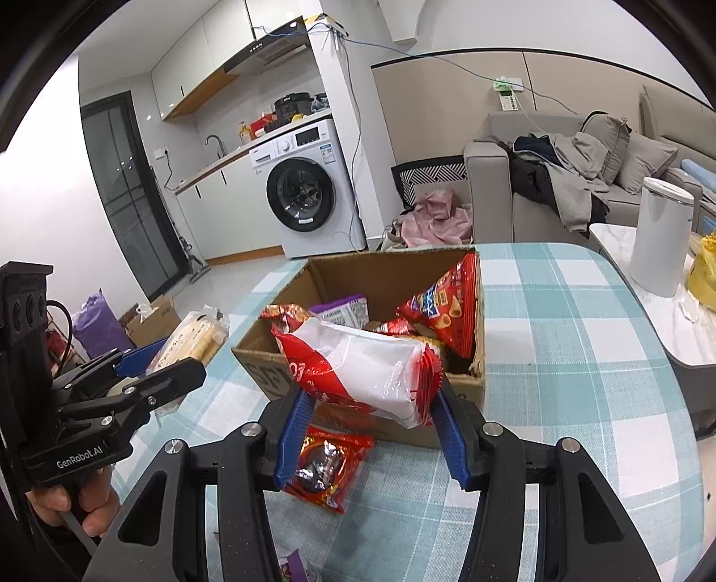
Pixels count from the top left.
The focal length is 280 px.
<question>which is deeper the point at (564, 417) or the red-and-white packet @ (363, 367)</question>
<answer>the point at (564, 417)</answer>
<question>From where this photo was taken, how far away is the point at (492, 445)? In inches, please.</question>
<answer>2.7 inches</answer>
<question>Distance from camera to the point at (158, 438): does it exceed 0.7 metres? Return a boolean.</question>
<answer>false</answer>
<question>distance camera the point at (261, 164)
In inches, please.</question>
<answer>69.4 inches</answer>
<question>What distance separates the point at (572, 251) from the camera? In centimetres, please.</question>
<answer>43.5 centimetres</answer>
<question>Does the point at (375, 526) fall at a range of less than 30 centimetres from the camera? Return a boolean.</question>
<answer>true</answer>
